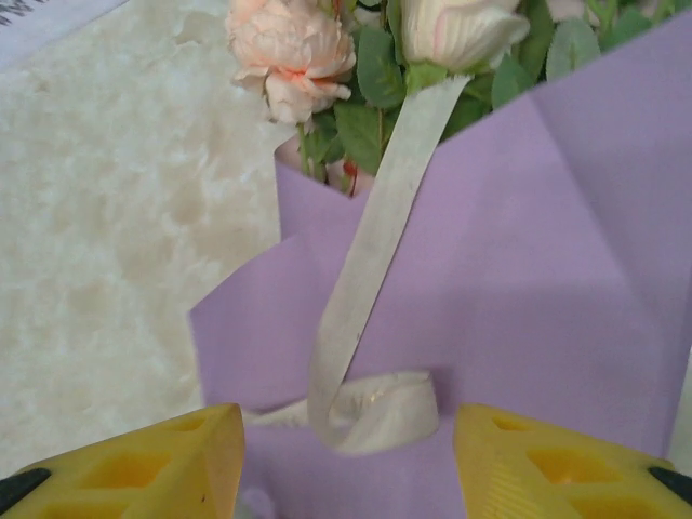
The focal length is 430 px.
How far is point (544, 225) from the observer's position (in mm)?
186

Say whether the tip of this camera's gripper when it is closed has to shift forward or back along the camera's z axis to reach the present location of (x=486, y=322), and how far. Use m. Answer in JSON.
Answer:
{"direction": "forward", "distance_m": 0.110}

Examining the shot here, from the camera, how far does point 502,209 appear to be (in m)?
0.196

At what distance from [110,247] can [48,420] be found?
18.7cm

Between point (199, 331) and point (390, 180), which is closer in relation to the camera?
point (390, 180)

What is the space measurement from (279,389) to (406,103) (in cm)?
18.4

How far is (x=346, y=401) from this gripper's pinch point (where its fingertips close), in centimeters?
14.9

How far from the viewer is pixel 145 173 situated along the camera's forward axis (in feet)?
1.187

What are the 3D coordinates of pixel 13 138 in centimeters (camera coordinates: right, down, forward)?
(-36.6, -13.8, 46.3)

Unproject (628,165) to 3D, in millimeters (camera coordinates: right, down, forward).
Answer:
(113, -39, 169)

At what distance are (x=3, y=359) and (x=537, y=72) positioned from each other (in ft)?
1.828

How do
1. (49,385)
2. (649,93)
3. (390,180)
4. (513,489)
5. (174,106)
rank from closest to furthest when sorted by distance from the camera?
(513,489), (649,93), (390,180), (174,106), (49,385)

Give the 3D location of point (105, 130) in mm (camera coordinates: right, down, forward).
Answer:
(-223, -124, 390)

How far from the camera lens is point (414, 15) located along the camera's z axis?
207 mm

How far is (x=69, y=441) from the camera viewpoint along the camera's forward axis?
0.392 metres

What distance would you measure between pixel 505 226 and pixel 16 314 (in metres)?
0.493

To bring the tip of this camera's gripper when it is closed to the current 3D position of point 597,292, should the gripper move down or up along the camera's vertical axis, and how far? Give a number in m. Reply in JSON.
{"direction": "up", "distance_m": 0.023}

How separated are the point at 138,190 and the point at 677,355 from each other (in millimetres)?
381

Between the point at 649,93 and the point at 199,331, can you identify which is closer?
the point at 649,93

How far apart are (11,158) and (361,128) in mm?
440

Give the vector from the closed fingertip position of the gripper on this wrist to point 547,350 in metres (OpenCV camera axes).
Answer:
(0.089, 0.003, 0.096)

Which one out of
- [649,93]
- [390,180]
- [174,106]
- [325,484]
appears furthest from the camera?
[174,106]

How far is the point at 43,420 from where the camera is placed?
41.3 centimetres

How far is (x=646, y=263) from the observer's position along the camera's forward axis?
17.0 cm

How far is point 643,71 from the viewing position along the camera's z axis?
168mm

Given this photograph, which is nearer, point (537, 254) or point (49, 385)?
point (537, 254)

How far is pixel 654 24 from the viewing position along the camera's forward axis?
7.31 inches
